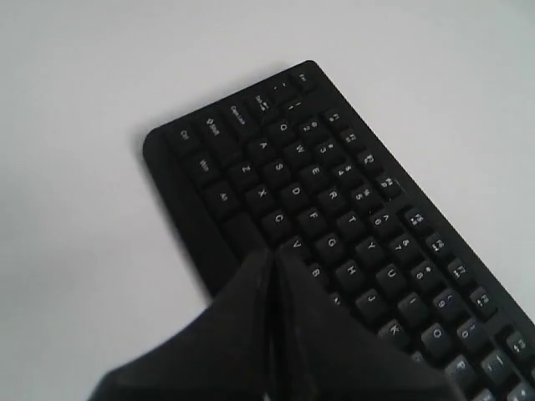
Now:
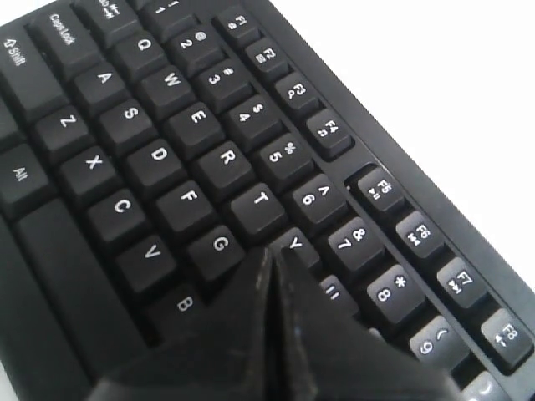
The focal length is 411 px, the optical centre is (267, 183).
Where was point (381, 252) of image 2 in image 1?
[417, 253]
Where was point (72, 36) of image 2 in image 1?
[243, 119]
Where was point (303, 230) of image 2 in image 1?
[376, 238]
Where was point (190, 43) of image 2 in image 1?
[308, 128]
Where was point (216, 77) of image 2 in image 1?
[324, 149]
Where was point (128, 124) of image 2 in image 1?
[278, 173]
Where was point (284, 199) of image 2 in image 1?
[365, 220]
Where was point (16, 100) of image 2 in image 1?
[216, 155]
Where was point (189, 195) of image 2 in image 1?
[313, 215]
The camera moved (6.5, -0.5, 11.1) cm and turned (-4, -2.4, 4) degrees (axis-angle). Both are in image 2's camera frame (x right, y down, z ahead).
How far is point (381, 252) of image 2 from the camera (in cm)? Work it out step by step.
In image 1: (417, 253)
Lens distortion: small
With the camera's turn undone = (417, 253) rotated by (4, 2.4, -4) degrees = (439, 213)
Shift in x = 439 − 381 = 58 px
Pixels from centre = 439 − 267 = 172 px
Depth = (focal length × move right − pixels from centre × move ahead) ÷ shift = (411 × 6.5 − 172 × 11.1) ÷ 58 = (2671.5 − 1909.2) ÷ 58 = 762.3 ÷ 58 = 13.1 cm
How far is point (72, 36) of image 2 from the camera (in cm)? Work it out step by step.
In image 1: (243, 119)
Lens distortion: small
With the camera's turn undone = (243, 119) rotated by (4, 2.4, -4) degrees = (255, 91)
Shift in x = 255 − 72 = 183 px
Pixels from centre = 255 − 267 = -12 px
Depth = (focal length × move right − pixels from centre × move ahead) ÷ shift = (411 × 6.5 − (-12) × 11.1) ÷ 183 = (2671.5 − (-133.2)) ÷ 183 = 2804.7 ÷ 183 = 15.3 cm
